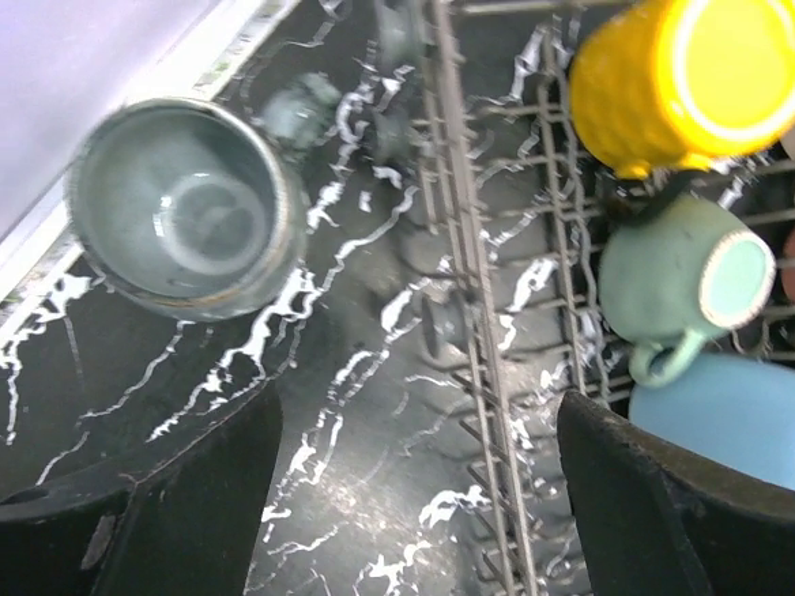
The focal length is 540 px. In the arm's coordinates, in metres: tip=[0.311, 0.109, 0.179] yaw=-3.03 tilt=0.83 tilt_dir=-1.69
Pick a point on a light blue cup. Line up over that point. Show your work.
Light blue cup: pixel (767, 421)
Spot straight below the gripper: (355, 343)
Offset right in the picture ≈ 0.187 m
Offset up in the picture ≈ -0.032 m
Picture right, in the arm's axes = (cos(yaw), sin(yaw)) = (cos(-3.03), sin(-3.03)) = (-0.994, -0.111)
Picture up, in the arm's axes = (-sin(yaw), cos(yaw)) = (0.111, -0.994)
Move = offset right × picture right + offset up × picture up = 0.187 × (-0.994, -0.111) + (-0.032) × (0.111, -0.994) = (-0.189, 0.011) m
Goal = tip + move = (0.311, 0.109) + (-0.189, 0.011) = (0.122, 0.120) m
Distance to move = √((-0.189)² + 0.011²) = 0.189 m
Lined up before moving (within 0.02 m)? 0.189 ≥ 0.02, so no
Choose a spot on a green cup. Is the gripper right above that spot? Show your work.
Green cup: pixel (688, 275)
Spot straight below the gripper: (355, 343)
Offset right in the picture ≈ 0.163 m
Offset up in the picture ≈ 0.038 m
Picture right, in the arm's axes = (cos(yaw), sin(yaw)) = (cos(-3.03), sin(-3.03)) = (-0.994, -0.111)
Picture up, in the arm's axes = (-sin(yaw), cos(yaw)) = (0.111, -0.994)
Move = offset right × picture right + offset up × picture up = 0.163 × (-0.994, -0.111) + 0.038 × (0.111, -0.994) = (-0.158, -0.056) m
Goal = tip + move = (0.311, 0.109) + (-0.158, -0.056) = (0.153, 0.053) m
Distance to move = √((-0.158)² + (-0.056)²) = 0.168 m
Lined up (within 0.02 m)? 0.168 ≥ 0.02, so no
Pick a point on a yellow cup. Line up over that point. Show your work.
Yellow cup: pixel (682, 82)
Spot straight below the gripper: (355, 343)
Offset right in the picture ≈ 0.133 m
Offset up in the picture ≈ 0.122 m
Picture right, in the arm's axes = (cos(yaw), sin(yaw)) = (cos(-3.03), sin(-3.03)) = (-0.994, -0.111)
Picture up, in the arm's axes = (-sin(yaw), cos(yaw)) = (0.111, -0.994)
Move = offset right × picture right + offset up × picture up = 0.133 × (-0.994, -0.111) + 0.122 × (0.111, -0.994) = (-0.119, -0.136) m
Goal = tip + move = (0.311, 0.109) + (-0.119, -0.136) = (0.192, -0.027) m
Distance to move = √((-0.119)² + (-0.136)²) = 0.181 m
Lined up before moving (within 0.02 m)? 0.181 ≥ 0.02, so no
